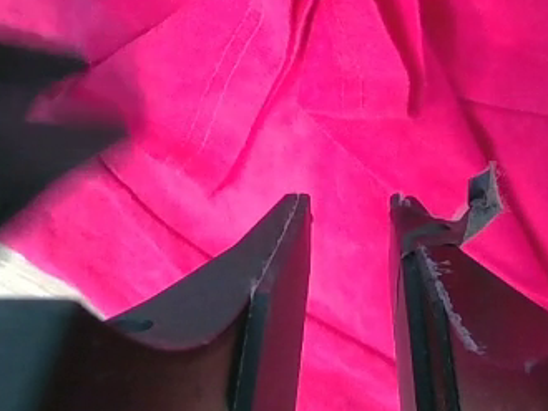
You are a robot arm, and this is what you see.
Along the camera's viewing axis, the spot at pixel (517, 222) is 17.7 cm out.
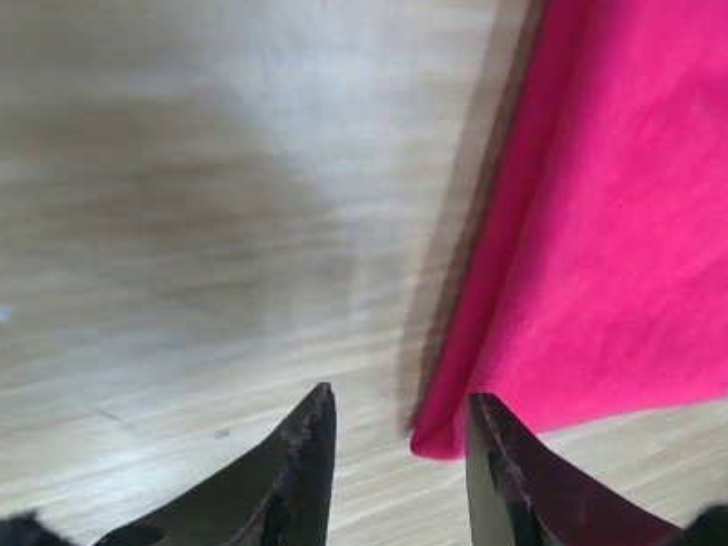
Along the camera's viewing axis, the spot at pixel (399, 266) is 16.7 cm out.
